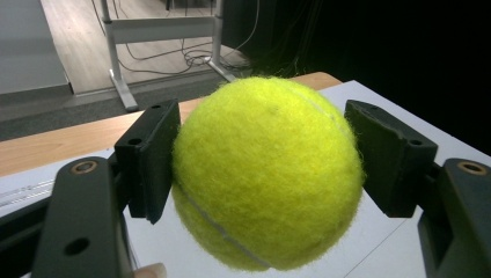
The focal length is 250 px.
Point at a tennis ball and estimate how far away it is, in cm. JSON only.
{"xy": [266, 163], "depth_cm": 7.6}
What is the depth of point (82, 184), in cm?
6.6
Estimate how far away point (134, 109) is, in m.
1.524
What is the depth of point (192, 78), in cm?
200.7
